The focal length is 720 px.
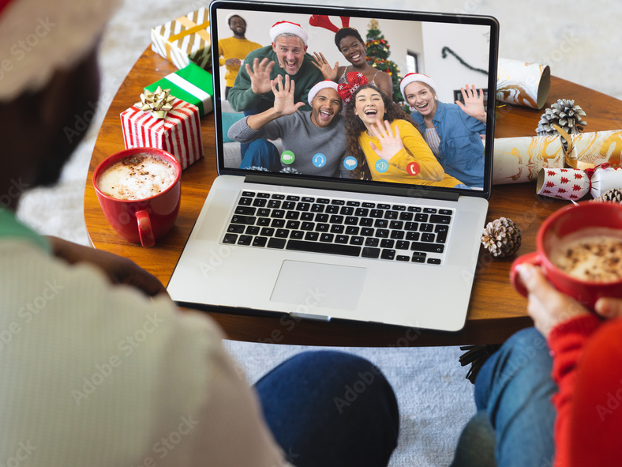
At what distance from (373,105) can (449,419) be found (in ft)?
2.63

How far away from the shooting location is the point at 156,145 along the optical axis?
1240mm

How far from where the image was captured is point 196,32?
1439 millimetres

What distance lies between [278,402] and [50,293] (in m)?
0.50

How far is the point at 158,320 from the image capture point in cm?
54

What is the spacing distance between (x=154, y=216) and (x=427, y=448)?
842 millimetres

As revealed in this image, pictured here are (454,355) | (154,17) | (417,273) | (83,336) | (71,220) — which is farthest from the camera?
(154,17)

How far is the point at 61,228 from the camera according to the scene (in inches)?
82.9

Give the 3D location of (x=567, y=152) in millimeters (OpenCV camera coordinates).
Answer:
(433, -136, 1206)

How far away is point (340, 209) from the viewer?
1.17 m

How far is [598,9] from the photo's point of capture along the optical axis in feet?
9.27

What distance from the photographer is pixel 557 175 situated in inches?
45.3

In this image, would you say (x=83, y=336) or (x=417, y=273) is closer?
(x=83, y=336)

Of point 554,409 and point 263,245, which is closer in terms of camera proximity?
point 554,409

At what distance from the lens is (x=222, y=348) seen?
0.56 metres

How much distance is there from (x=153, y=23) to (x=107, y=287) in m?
2.55

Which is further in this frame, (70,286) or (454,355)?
(454,355)

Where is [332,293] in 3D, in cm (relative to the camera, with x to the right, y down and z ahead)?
(3, 9, 105)

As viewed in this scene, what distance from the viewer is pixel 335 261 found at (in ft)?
3.59

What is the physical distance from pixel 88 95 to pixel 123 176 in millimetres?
473

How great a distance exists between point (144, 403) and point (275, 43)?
766 mm

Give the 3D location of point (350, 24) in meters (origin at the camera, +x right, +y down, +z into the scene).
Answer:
(0.06, -0.33, 1.12)

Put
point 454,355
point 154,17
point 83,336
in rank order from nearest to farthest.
point 83,336 → point 454,355 → point 154,17
